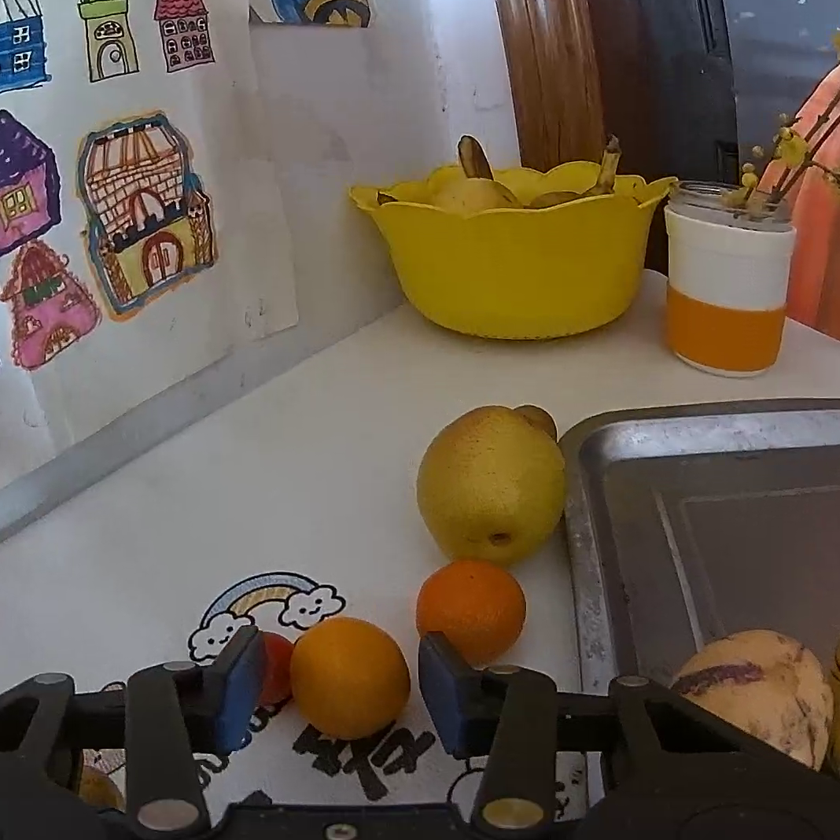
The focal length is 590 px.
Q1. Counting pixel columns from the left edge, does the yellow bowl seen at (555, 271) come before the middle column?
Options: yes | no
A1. no

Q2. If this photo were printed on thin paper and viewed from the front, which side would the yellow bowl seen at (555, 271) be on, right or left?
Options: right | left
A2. right

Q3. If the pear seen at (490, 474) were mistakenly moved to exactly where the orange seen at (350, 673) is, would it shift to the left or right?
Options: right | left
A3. left

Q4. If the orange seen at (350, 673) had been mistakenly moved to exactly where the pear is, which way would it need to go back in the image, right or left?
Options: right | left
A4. left

